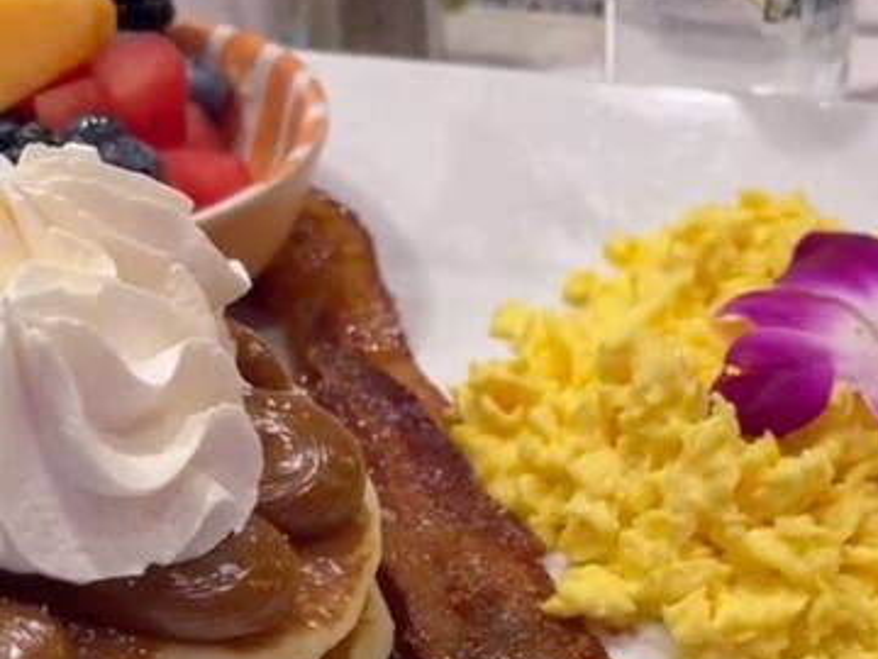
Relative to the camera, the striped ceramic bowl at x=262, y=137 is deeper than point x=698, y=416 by 3.7 inches.
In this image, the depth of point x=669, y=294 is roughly 23.4 inches.
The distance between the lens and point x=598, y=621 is 21.6 inches.
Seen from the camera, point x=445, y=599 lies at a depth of 21.3 inches.
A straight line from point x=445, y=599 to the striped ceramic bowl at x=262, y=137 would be 6.5 inches long.
